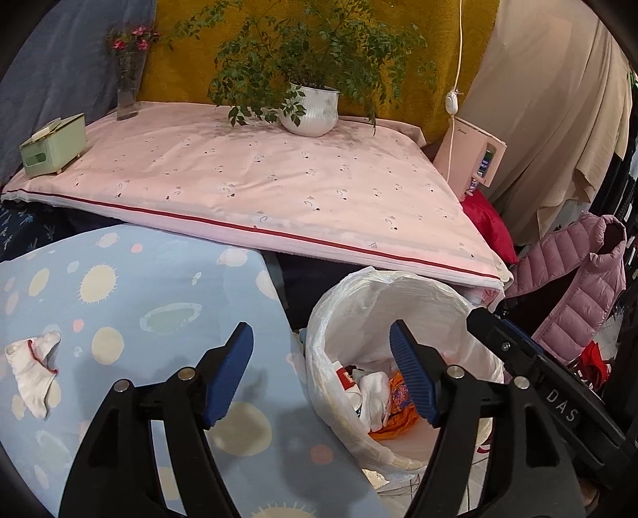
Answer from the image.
depth from camera for the pink-covered table at x=259, y=179
378 mm
depth check: the blue spotted cloth at x=132, y=287 vs the white plastic bag at x=403, y=295, which is farther
the white plastic bag
What depth does the camera see the spot at pixel x=326, y=233 at?
312 mm
checking depth order, the spot at pixel x=394, y=313 or the potted plant at x=309, y=114 nearer the camera?
the spot at pixel x=394, y=313
